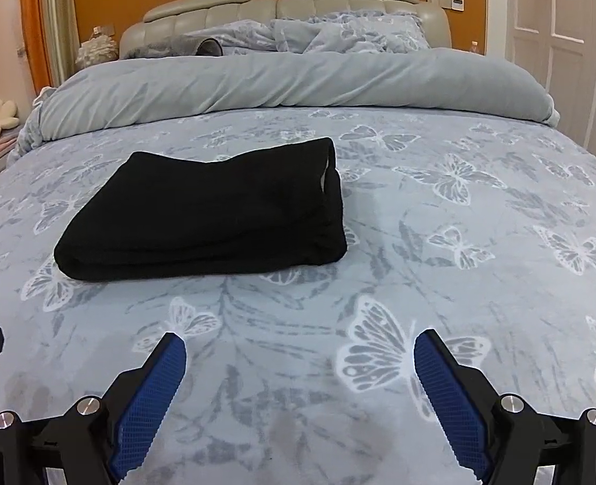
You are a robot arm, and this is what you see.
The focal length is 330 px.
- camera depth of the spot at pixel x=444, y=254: 30.4 centimeters.
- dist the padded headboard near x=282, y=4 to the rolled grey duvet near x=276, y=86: 109.2 centimeters.
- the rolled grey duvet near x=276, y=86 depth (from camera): 79.0 centimeters.
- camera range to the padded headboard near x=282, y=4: 144.6 centimeters.
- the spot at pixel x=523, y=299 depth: 24.5 centimeters.
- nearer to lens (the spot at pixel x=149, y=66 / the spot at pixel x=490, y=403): The spot at pixel x=490, y=403.
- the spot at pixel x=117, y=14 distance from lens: 156.6 centimeters.
